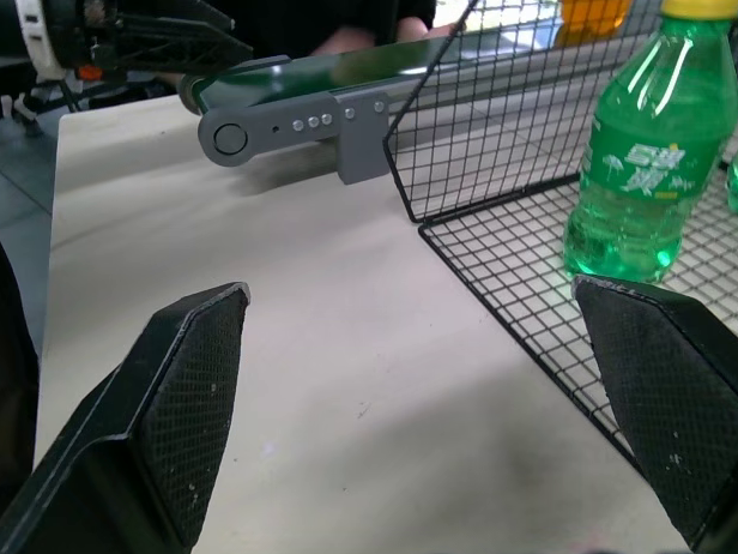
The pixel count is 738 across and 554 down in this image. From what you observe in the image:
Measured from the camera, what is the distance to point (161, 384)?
0.207ft

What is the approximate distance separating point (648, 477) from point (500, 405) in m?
0.14

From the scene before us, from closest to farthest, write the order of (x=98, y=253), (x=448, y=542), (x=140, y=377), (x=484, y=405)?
1. (x=140, y=377)
2. (x=448, y=542)
3. (x=484, y=405)
4. (x=98, y=253)

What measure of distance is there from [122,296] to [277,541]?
0.18 m

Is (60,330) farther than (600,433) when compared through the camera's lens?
Yes

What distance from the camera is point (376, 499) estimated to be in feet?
0.61

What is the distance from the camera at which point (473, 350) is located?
0.808 ft

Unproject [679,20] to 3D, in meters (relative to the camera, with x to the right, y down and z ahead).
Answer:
(0.130, -0.107, 0.196)

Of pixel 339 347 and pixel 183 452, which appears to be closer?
pixel 183 452

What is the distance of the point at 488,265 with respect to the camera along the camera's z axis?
0.979 feet

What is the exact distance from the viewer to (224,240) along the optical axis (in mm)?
324

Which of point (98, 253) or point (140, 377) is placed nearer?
point (140, 377)

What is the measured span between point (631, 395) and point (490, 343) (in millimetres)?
169

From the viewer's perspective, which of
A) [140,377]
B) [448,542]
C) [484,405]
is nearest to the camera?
[140,377]

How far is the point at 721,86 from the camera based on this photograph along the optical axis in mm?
204

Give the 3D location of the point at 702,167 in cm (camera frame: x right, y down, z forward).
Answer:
(15.4, -5.1, 21.7)

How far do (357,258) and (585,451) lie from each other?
16.6 cm

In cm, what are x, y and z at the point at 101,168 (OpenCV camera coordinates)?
(-24.0, -9.8, 42.0)

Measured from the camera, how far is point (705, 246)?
30.0cm

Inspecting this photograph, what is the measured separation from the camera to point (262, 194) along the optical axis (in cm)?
36.6

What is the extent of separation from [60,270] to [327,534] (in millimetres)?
251

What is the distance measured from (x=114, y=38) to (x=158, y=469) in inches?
10.88

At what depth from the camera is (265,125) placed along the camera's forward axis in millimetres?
313
